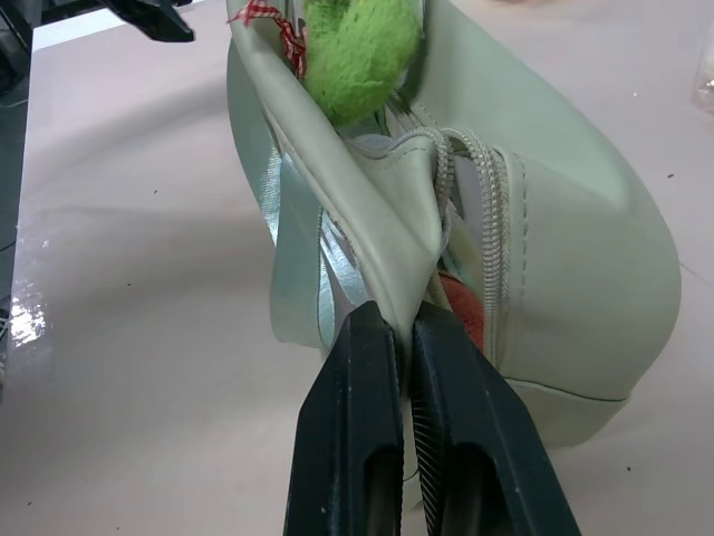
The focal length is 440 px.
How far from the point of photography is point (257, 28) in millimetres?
141

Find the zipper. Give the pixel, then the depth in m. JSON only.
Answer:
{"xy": [491, 212], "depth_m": 0.093}

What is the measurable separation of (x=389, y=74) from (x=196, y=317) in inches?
7.49

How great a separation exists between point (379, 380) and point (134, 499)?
0.194 m

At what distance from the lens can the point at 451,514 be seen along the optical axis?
2.60 inches

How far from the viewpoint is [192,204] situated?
1.087ft

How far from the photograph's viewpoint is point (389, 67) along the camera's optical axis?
12.6 cm

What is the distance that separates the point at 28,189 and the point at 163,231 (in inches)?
6.29

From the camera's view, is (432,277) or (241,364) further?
(241,364)

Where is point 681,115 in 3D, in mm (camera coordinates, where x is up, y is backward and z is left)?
(115, -327, -252)

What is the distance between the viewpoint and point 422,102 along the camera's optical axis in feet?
0.530

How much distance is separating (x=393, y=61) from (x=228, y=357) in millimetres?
178

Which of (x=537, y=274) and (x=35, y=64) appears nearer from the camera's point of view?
(x=537, y=274)

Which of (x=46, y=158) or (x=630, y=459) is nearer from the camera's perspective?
(x=630, y=459)

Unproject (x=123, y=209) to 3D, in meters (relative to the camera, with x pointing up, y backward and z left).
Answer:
(0.045, -0.339, 0.175)

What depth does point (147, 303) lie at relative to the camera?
275 millimetres

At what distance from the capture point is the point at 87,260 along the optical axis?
0.309 m

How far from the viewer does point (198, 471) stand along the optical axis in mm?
207
